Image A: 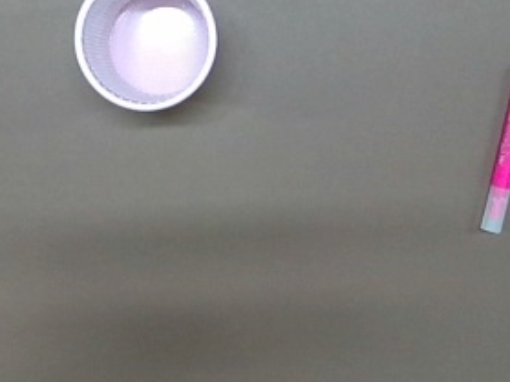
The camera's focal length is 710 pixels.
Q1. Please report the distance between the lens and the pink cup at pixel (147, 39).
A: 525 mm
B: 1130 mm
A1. A

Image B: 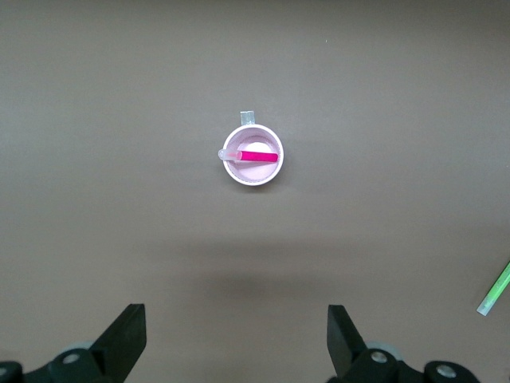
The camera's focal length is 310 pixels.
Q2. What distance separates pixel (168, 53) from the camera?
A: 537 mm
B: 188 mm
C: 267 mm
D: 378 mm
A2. A

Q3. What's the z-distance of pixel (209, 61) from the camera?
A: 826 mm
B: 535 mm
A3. B

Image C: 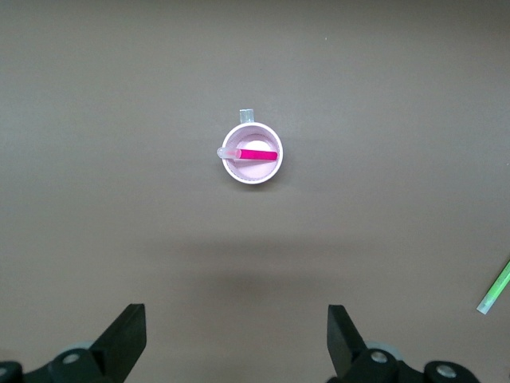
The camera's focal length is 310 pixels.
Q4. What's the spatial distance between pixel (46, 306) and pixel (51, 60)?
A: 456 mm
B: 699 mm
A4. A

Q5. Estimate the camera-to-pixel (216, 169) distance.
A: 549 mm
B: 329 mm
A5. A

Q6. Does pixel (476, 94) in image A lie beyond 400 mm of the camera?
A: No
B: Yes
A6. B

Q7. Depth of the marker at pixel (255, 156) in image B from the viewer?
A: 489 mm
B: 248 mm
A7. A

